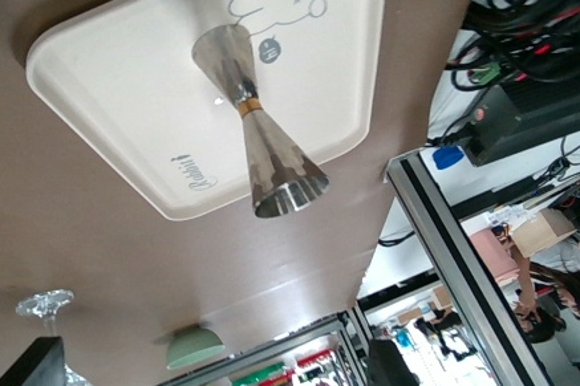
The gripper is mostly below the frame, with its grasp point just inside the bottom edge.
To line up with the shiny metal cone at (287, 182), the gripper must shift right.
Going by the hand-eye camera, the hand must shift toward the shiny metal cone at (287, 182) up.
The shiny metal cone at (287, 182) lies ahead of the gripper tips, along the gripper axis, by 11.5 cm.
